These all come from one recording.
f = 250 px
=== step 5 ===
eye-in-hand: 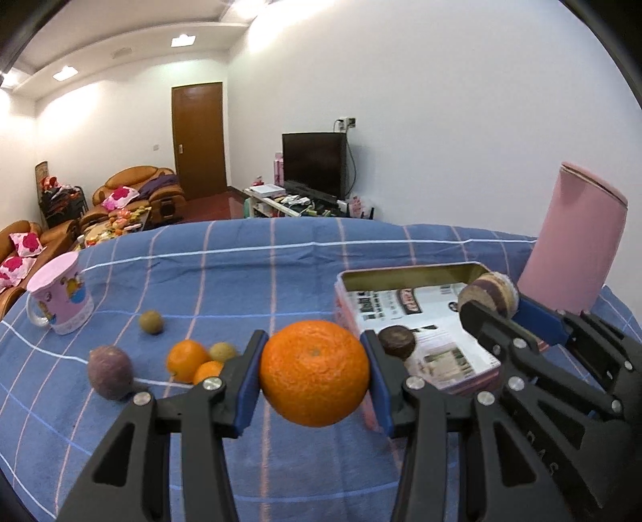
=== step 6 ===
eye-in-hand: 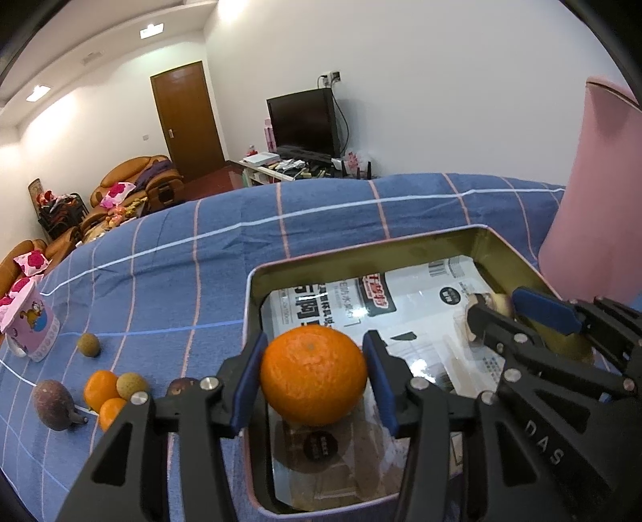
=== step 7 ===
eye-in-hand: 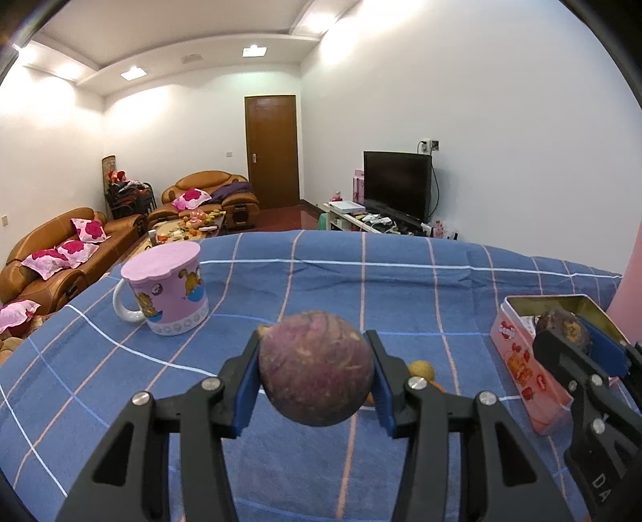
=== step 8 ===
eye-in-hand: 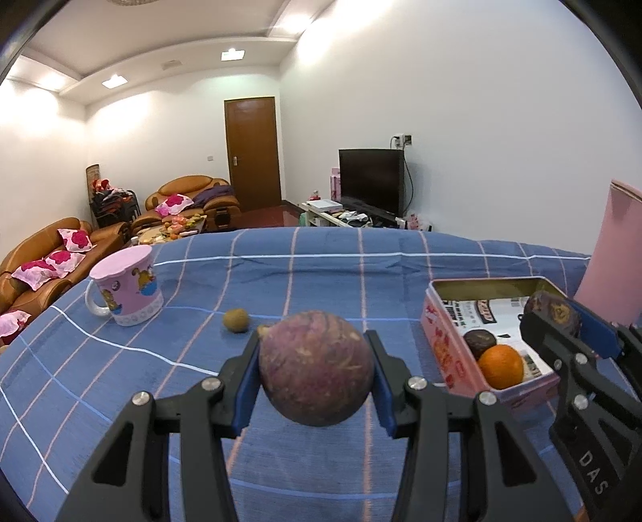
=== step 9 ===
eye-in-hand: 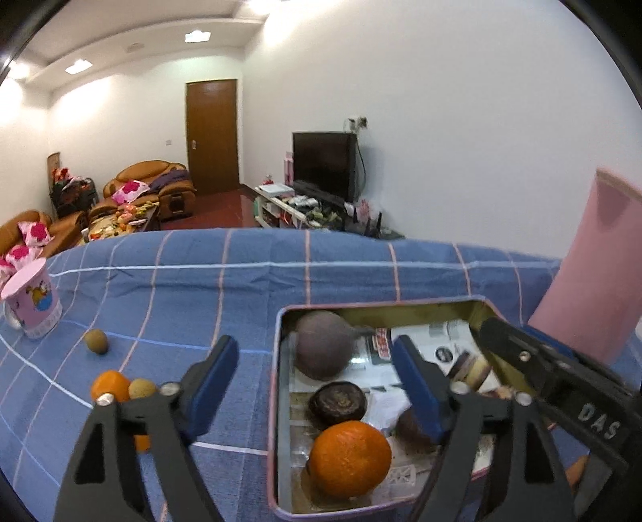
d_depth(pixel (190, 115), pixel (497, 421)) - 298.2 cm
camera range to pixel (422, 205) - 115.7 cm
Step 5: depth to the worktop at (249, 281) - 28.9 cm
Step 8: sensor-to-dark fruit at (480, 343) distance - 18.0 cm
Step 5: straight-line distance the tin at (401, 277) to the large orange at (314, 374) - 21.4 cm
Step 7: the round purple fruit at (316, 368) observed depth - 7.6 cm
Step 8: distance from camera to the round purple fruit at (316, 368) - 7.6 cm
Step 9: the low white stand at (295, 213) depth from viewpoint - 159.2 cm
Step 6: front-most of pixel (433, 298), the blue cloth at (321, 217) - pixel (433, 298)
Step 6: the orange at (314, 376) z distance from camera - 8.2 cm
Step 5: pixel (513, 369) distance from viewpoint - 6.8 cm
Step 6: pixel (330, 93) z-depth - 111.9 cm
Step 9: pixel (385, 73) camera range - 103.3 cm
